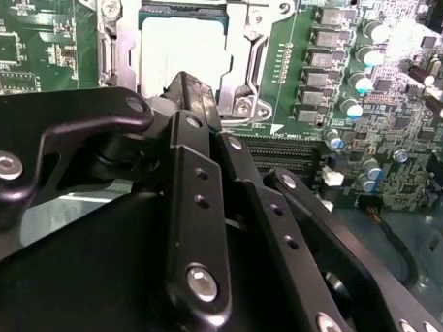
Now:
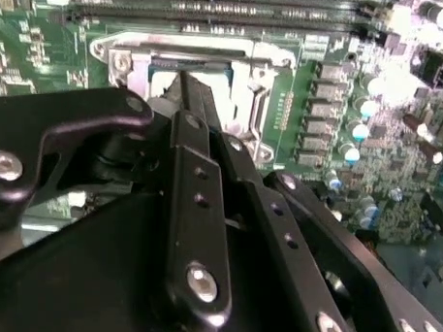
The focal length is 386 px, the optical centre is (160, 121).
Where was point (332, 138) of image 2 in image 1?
[334, 93]
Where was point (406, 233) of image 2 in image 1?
[411, 199]
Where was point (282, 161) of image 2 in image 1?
[281, 120]
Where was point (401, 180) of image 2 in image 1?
[406, 140]
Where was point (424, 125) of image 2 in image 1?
[431, 77]
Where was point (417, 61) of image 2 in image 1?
[424, 8]
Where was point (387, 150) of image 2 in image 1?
[391, 107]
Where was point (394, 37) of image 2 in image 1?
out of view
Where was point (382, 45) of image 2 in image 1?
out of view
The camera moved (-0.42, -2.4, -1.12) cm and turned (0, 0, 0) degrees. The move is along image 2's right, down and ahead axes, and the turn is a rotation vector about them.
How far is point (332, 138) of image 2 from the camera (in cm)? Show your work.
Match in image 1: (334, 93)
Lens distortion: small
Without the rotation = (334, 93) rotated by (0, 0, 0) degrees = (334, 93)
Disparity in y = 93 - 138 = -45 px
Pixels from centre = 93 - 121 = -28 px
Depth = (focal length * move down - pixels from centre * move ahead) / disparity = (386 * (-2.4) - (-28) * (-1.12)) / (-45) = (-926.4 - 31.36) / (-45) = -957.76 / (-45) = 21.3 cm
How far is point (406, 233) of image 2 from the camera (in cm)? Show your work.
Match in image 1: (411, 199)
Lens distortion: small
Without the rotation = (411, 199) rotated by (0, 0, 0) degrees = (411, 199)
Disparity in y = 199 - 233 = -34 px
Pixels from centre = 199 - 121 = 78 px
Depth = (focal length * move down - pixels from centre * move ahead) / disparity = (386 * (-2.4) - 78 * (-1.12)) / (-34) = (-926.4 - (-87.36)) / (-34) = -839.04 / (-34) = 24.7 cm
